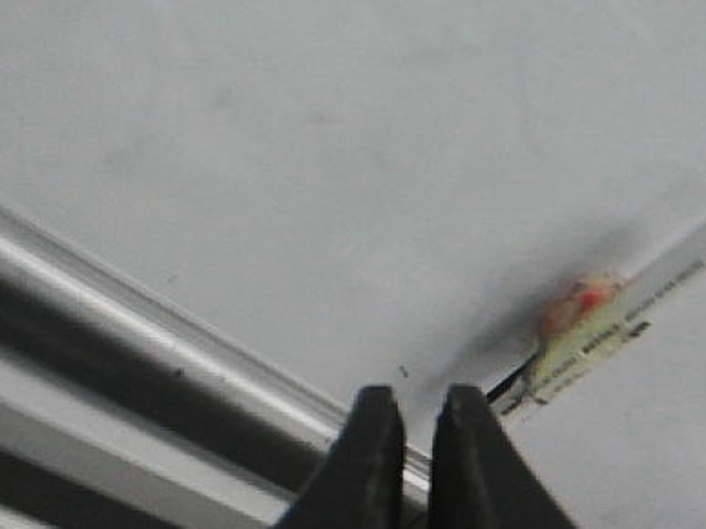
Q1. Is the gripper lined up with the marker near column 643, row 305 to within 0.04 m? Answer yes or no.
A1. No

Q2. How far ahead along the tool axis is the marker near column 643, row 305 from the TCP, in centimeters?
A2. About 15.6 cm

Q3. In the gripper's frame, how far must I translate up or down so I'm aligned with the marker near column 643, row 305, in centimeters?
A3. Down by 6.0 cm

